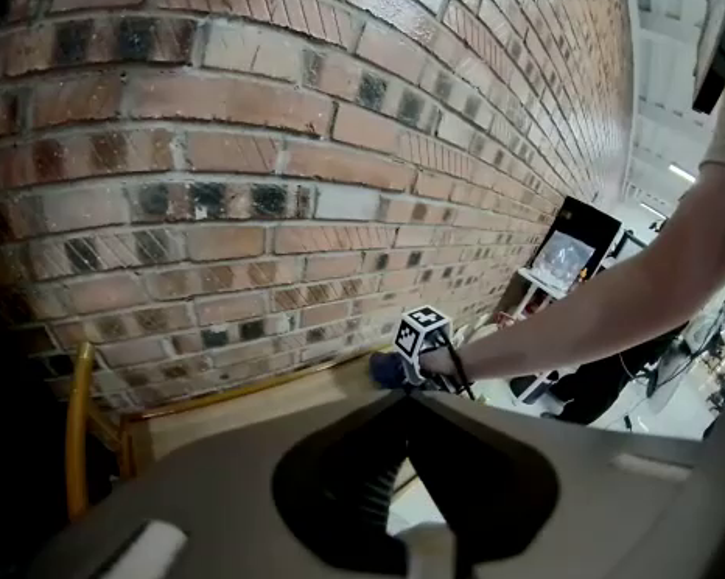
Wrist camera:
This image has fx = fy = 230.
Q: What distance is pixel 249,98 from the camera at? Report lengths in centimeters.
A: 21.5 cm, roughly.
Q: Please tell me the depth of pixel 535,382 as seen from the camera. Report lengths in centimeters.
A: About 110.8 cm.
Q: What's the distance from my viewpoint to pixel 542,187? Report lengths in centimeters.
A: 72.2 cm or so.
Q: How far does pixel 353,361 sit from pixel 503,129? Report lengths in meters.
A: Straight line: 0.663 m.
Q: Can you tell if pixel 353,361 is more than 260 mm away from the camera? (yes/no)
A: Yes
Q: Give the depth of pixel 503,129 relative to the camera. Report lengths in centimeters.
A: I'd say 43.3 cm.
